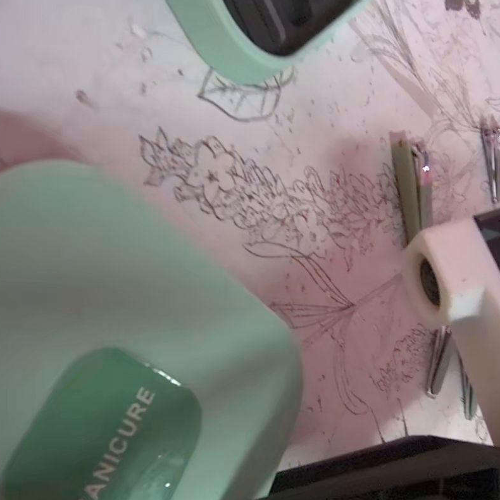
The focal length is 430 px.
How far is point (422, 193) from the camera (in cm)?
22.9
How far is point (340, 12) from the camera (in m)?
0.175
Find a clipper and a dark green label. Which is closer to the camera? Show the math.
Clipper: pixel (411, 186), depth ≈ 22.8 cm
Dark green label: pixel (106, 437), depth ≈ 10.4 cm
Depths: 10.4 < 22.8
Closer to the camera: dark green label
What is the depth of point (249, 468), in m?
0.132
